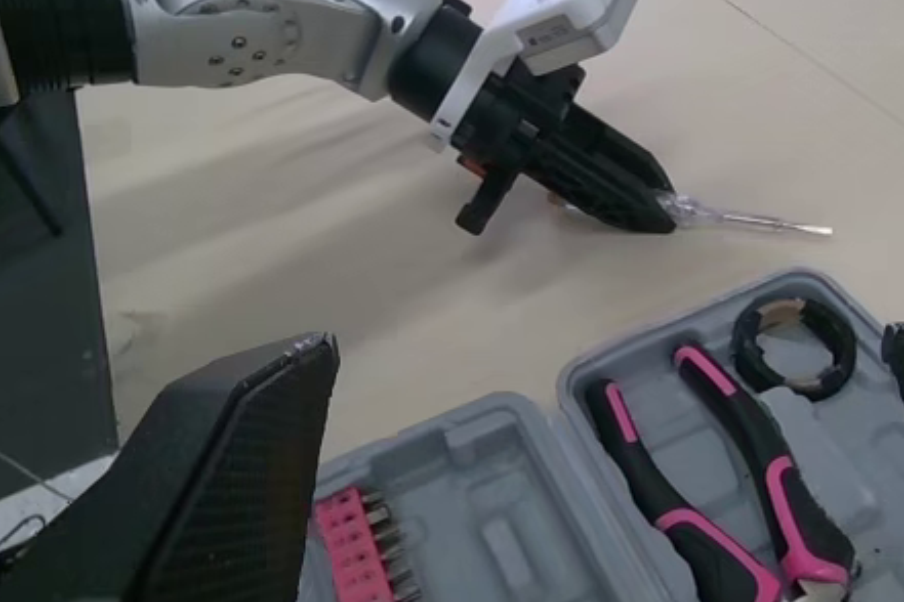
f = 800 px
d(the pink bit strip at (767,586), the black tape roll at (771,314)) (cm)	11.0
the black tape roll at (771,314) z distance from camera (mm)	309
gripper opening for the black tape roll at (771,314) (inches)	1.8
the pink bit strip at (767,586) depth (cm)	23.5
